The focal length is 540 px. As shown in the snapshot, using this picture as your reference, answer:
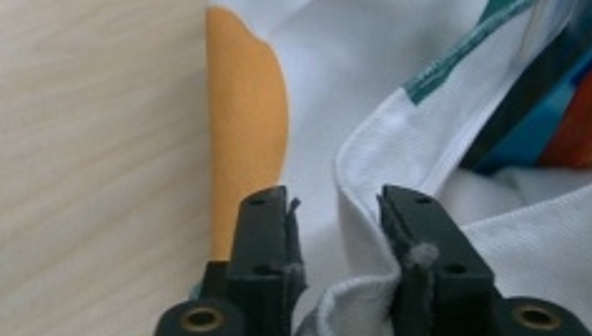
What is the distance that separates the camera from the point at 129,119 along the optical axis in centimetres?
21.2

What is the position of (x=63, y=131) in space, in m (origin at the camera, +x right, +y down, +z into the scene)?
(-0.086, -0.013, 0.201)

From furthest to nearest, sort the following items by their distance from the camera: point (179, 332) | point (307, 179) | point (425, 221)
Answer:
point (307, 179) → point (425, 221) → point (179, 332)

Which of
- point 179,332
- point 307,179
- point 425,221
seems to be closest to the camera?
point 179,332

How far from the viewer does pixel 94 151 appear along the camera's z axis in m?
0.200

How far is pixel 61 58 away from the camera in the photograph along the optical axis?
0.713ft

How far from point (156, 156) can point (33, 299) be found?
0.067 meters

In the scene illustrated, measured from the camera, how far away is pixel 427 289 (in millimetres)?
75

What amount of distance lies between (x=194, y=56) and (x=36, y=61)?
0.063m

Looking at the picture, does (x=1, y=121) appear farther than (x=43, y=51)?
No

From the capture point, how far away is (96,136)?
0.667 ft

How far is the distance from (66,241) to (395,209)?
0.418ft

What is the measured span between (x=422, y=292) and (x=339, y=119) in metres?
0.117

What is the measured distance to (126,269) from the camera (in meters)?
0.180

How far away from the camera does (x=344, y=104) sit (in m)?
0.192

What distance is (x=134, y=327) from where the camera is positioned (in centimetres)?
17.1

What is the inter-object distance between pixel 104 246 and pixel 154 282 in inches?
0.83

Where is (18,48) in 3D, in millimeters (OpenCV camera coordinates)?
(-110, -47, 215)

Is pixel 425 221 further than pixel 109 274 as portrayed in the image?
No

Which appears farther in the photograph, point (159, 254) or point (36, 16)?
point (36, 16)

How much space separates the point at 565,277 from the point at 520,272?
0.042 feet

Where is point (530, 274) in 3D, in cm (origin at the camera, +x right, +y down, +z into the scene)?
(7.0, 3.2, 16.0)

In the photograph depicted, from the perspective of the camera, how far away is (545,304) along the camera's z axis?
0.239 ft
